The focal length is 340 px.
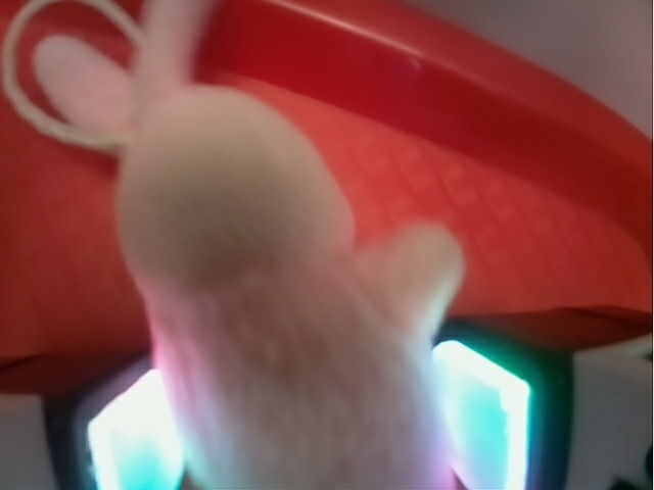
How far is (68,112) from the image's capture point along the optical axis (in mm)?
64

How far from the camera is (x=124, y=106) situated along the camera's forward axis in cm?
6.5

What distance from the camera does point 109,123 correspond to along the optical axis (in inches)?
2.54

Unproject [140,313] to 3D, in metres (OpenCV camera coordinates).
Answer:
(-0.033, 0.012, 0.064)

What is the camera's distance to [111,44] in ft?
0.217

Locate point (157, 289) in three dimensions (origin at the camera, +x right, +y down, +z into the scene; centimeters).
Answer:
(-2.9, 0.8, 6.4)

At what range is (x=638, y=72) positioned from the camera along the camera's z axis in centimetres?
10.3

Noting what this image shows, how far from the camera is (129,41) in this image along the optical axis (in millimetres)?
67

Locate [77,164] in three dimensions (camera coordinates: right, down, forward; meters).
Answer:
(-0.047, -0.017, 0.065)

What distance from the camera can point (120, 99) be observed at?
2.57 inches

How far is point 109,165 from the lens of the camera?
0.065 metres

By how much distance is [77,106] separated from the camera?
0.064 meters
